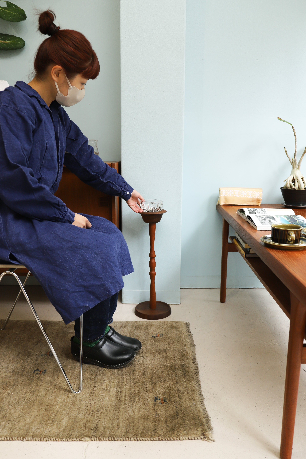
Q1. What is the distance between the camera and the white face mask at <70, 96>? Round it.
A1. 169 centimeters

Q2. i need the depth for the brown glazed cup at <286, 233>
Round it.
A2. 155 centimeters

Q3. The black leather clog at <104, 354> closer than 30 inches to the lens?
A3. no

